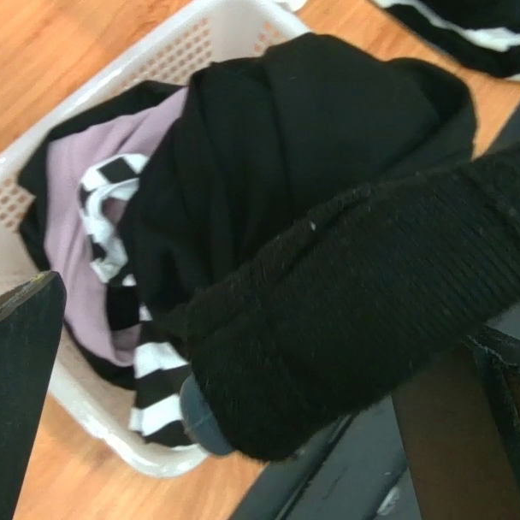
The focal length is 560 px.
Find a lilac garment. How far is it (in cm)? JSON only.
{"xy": [132, 133], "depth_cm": 40.1}
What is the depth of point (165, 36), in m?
0.468
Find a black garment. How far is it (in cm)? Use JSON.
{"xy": [311, 119], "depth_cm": 30.8}
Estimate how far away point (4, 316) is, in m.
0.108
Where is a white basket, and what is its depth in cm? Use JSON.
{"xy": [232, 22], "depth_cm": 50.7}
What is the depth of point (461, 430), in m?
0.095
